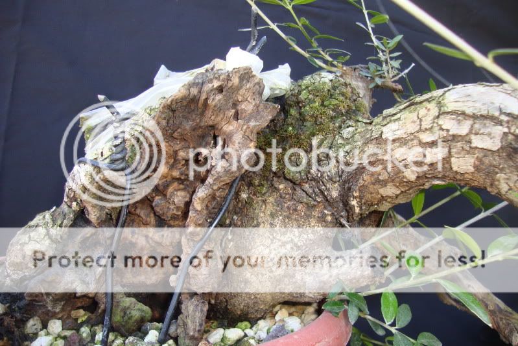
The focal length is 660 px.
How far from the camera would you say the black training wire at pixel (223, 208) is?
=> 338 millimeters
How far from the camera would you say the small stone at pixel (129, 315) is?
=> 346 millimeters
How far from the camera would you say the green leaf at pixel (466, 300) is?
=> 311 millimeters
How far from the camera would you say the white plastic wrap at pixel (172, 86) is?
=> 373 millimeters
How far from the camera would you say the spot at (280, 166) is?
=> 354 millimeters
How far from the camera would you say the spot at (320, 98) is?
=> 353 millimeters
